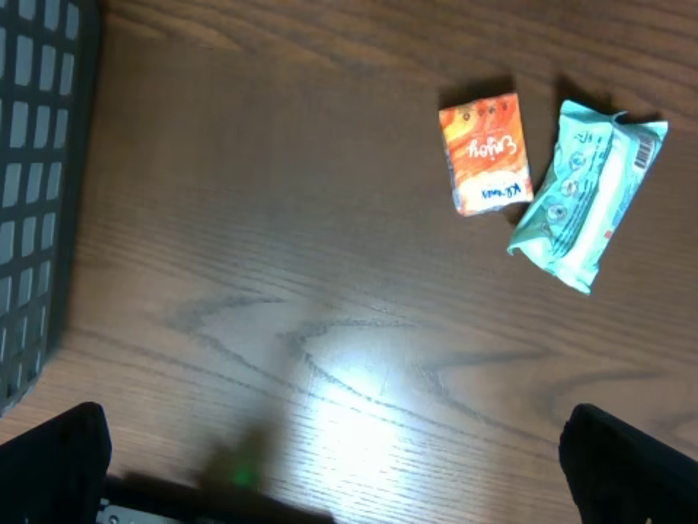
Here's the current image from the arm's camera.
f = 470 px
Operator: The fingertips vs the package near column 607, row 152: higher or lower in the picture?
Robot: lower
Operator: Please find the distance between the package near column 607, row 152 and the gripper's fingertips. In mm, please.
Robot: 312
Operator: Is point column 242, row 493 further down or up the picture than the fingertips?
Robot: down
